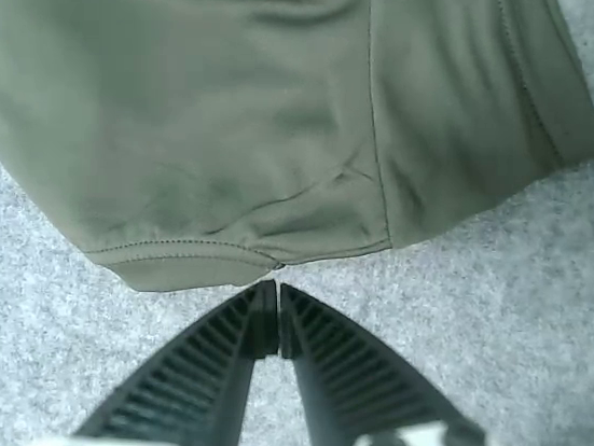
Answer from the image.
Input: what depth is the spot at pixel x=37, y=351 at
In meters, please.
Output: 0.260
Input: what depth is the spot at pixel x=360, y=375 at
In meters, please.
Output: 0.093
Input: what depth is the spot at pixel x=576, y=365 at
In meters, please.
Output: 0.195
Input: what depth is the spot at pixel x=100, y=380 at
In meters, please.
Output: 0.252
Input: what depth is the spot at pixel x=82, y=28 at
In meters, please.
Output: 0.214
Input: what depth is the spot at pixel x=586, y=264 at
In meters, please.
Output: 0.191
